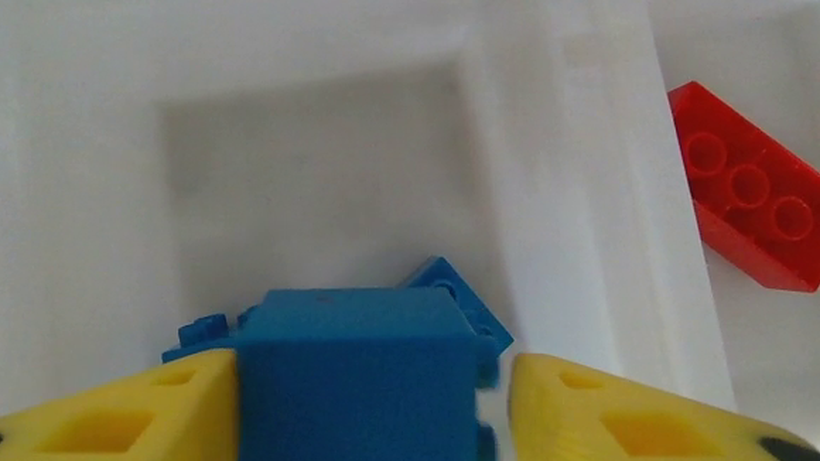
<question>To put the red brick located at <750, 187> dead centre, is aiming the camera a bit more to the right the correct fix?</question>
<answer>yes</answer>
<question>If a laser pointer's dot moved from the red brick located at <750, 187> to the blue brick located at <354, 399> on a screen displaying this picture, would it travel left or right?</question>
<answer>left</answer>
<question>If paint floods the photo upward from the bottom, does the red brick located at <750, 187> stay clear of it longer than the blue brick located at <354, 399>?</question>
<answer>yes</answer>
